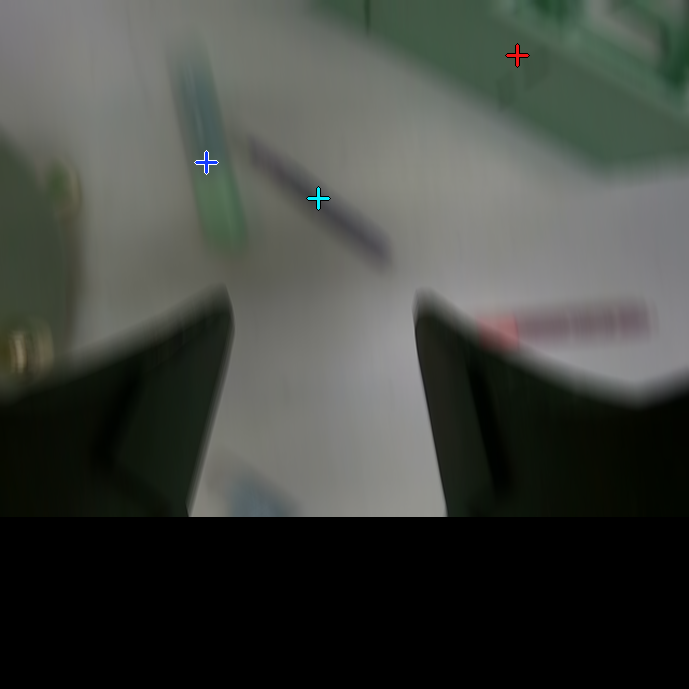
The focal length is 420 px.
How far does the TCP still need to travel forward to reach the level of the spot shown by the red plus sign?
3.8 inches.
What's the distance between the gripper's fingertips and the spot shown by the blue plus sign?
5.3 inches.
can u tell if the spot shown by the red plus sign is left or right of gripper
Right.
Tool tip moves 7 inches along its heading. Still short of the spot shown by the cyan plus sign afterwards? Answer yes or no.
No.
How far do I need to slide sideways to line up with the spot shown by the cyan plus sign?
Left: 0.2 inches.
